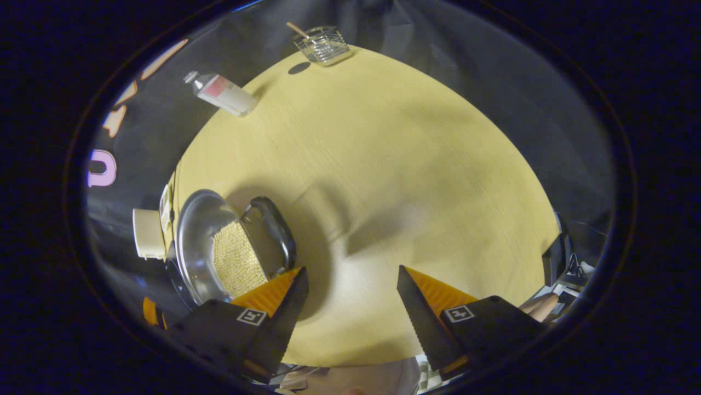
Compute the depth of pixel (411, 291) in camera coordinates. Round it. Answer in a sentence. The depth is 11 cm.
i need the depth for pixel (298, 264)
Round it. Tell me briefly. About 21 cm.
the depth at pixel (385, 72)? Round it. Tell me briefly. Depth: 22 cm.
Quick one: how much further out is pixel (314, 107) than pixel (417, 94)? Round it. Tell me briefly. Around 4 cm deeper.
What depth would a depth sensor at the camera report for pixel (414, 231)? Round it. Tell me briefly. Roughly 18 cm from the viewpoint.
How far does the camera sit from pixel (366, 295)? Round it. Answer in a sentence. I'd estimate 19 cm.
